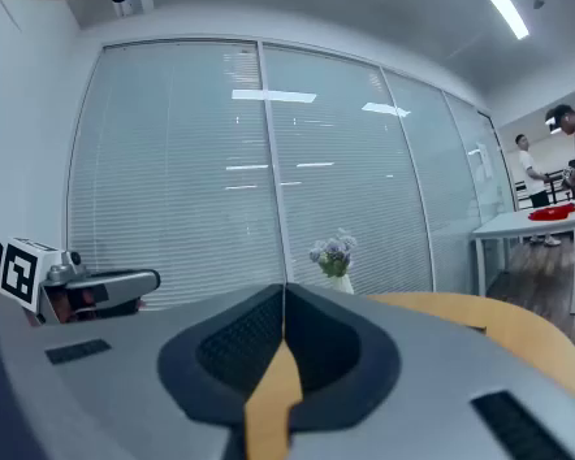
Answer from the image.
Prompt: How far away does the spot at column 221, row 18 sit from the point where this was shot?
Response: Estimated at 848 mm.

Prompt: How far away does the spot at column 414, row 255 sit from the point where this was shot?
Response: Estimated at 1204 mm.

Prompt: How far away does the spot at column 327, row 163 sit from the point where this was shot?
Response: Estimated at 1034 mm.

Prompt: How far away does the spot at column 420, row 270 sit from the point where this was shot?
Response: Estimated at 1221 mm.

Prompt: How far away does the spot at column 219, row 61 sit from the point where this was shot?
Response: Estimated at 866 mm.

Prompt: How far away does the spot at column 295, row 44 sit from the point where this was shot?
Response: Estimated at 975 mm.

